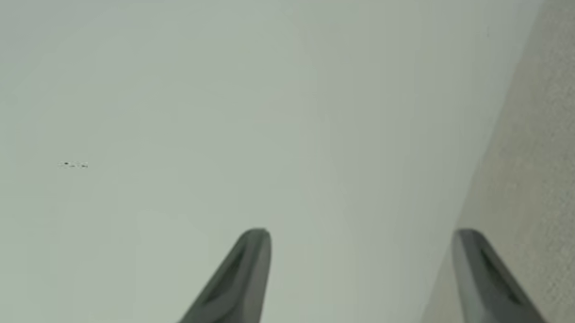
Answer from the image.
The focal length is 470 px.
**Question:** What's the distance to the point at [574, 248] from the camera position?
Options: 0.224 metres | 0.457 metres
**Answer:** 0.224 metres

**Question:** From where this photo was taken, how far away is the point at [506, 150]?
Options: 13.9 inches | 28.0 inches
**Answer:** 13.9 inches

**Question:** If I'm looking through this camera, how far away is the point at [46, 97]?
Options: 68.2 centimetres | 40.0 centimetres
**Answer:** 68.2 centimetres

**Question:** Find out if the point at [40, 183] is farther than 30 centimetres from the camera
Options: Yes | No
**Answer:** Yes

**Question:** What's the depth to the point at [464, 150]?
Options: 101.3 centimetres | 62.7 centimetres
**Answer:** 62.7 centimetres

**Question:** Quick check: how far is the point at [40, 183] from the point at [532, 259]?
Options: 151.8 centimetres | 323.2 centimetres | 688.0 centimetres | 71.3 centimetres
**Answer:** 71.3 centimetres

